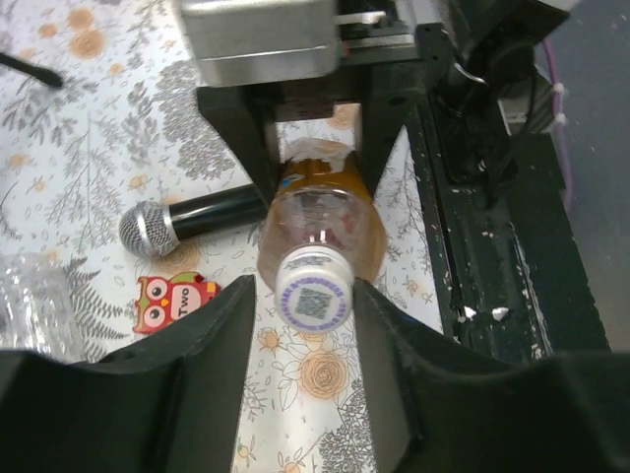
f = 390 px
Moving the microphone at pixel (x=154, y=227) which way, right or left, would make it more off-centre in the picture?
left
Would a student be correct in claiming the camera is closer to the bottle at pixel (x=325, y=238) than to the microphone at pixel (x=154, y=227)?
yes
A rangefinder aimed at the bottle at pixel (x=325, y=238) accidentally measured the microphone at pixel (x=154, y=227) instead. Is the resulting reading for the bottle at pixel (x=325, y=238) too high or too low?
too high
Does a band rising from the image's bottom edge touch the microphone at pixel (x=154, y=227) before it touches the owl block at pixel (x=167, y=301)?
no
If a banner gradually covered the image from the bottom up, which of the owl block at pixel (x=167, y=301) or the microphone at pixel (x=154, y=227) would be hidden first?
the owl block
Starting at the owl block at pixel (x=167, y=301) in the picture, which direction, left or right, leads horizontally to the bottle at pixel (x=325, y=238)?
right
